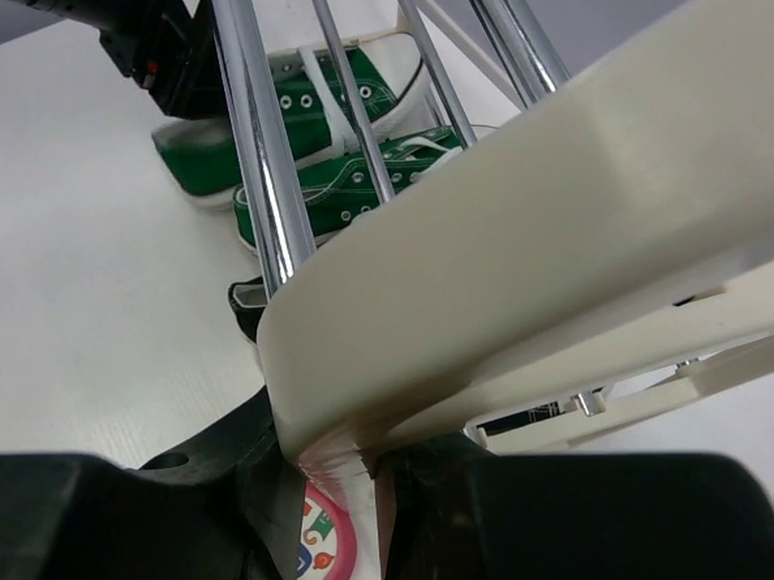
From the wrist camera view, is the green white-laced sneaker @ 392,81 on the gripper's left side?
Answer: No.
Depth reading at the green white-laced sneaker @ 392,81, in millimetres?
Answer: 448 mm.
